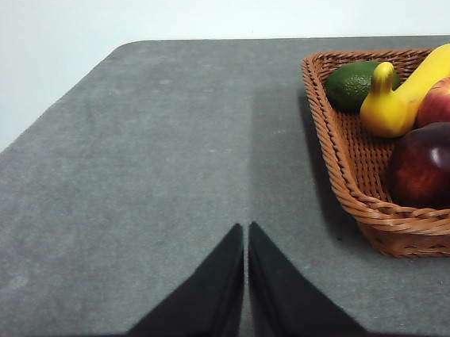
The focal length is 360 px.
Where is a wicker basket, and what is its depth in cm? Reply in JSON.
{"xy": [336, 155], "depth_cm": 26.2}
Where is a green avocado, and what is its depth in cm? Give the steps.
Location: (353, 86)
Opposite edges: (338, 108), (357, 61)
Apparent span = sqrt((357 - 338)**2 + (108 - 61)**2) = 51 px
True span ~ 5.6 cm
Depth = focal length * true span / apparent span = 360 * 5.6 / 51 = 39.5 cm
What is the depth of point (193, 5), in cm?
67.5
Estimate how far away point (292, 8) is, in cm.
67.8
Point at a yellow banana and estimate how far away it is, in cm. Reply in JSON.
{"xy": [407, 95], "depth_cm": 34.2}
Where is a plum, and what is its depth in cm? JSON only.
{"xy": [435, 164], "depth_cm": 24.8}
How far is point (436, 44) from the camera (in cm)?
65.4
